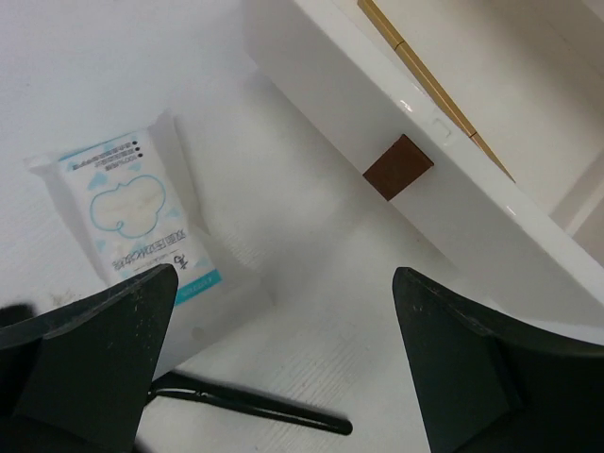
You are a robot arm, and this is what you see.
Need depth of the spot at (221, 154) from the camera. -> about 28.9 centimeters
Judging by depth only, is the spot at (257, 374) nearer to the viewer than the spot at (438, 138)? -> no
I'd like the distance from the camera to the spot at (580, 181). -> about 23.4 centimeters
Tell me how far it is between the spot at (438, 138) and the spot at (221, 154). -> about 18.0 centimeters
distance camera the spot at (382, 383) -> about 28.1 centimeters
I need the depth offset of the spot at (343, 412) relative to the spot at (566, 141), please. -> about 3.7 centimeters
